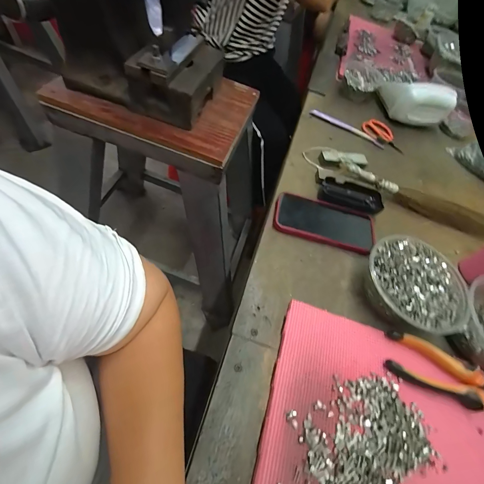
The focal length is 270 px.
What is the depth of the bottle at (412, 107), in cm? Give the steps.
Opposite edges: (378, 96), (457, 96)
Physical span ≈ 19.2 cm
Span in pixels = 457 - 378 = 79 px
Depth = focal length * physical span / span in pixels = 270 * 19.2 / 79 = 65.6 cm
